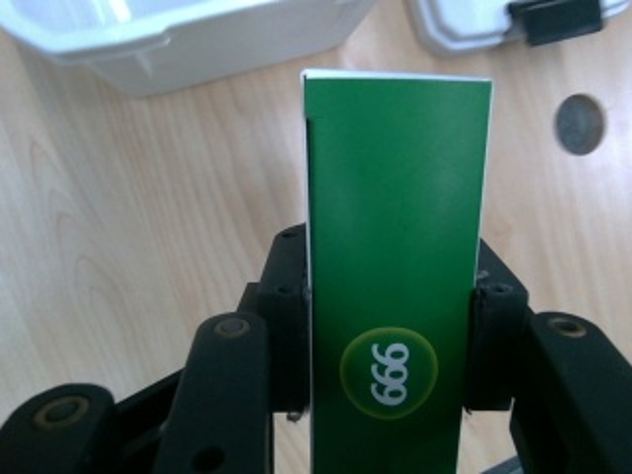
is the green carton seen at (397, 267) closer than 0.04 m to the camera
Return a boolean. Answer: false
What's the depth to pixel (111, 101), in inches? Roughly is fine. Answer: Roughly 11 in.
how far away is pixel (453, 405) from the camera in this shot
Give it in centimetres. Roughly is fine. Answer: That's 8 cm.
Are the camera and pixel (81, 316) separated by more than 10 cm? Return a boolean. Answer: true
